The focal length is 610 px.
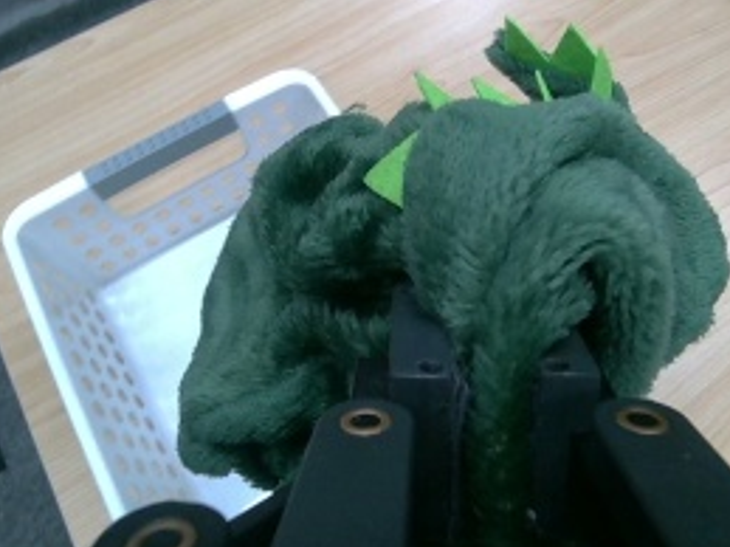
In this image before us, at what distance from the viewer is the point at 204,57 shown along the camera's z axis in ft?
1.426

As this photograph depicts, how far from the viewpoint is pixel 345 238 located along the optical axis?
109 millimetres

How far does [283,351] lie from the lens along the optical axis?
0.125m

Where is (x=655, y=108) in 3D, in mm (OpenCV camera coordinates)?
(186, -105, 380)

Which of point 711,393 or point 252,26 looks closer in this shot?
point 711,393

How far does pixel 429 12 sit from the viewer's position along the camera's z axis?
0.430 meters

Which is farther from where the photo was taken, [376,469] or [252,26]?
[252,26]

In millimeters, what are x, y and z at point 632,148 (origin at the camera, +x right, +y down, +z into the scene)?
(42, -20, 93)

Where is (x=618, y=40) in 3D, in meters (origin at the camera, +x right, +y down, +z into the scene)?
(0.171, -0.157, 0.405)

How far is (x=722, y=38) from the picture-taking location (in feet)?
1.302

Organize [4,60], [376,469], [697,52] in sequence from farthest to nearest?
[4,60] > [697,52] > [376,469]

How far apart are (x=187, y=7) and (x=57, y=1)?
3.135ft

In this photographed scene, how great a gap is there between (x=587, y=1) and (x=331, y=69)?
0.185m

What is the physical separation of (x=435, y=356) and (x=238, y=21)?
1.382 feet

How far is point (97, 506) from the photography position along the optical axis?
319 millimetres

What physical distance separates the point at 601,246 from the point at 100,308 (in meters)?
0.325

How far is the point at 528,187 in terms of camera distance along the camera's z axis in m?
0.084

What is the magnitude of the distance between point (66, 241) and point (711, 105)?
389 mm

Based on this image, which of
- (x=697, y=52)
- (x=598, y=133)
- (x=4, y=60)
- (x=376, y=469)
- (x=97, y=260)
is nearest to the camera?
(x=376, y=469)

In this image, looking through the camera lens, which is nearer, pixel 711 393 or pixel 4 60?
pixel 711 393

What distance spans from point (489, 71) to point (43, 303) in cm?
29.6

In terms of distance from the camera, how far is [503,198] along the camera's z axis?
8.4 centimetres

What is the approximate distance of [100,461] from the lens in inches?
9.93
